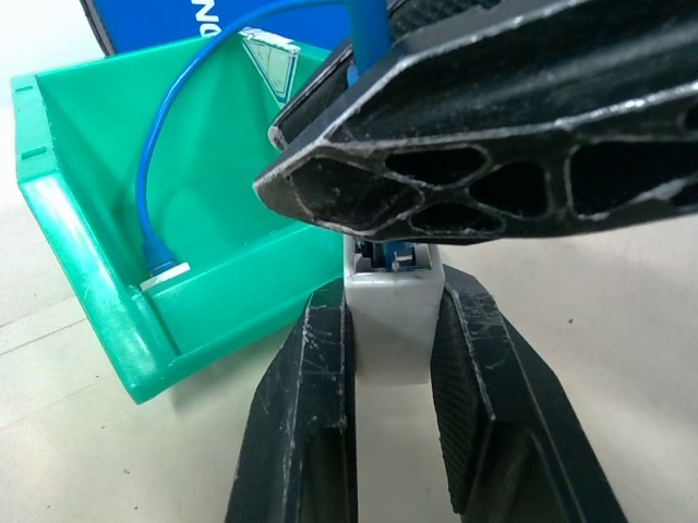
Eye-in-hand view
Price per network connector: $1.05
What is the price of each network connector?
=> Each network connector costs $1.05.
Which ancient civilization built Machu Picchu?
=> Machu Picchu was built by the Inca civilization.
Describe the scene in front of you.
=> Black gripper fingers are around a small white block on a pale surface, with another black gripper reaching in from the upper right. A green plastic bin sits on the left with a blue cable running into it, and something blue with white lettering is behind it.
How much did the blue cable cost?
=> I can't tell the cable's cost from the photo.
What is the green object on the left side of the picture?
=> A plastic bin
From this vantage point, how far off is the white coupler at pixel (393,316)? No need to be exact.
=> About 3 inches.
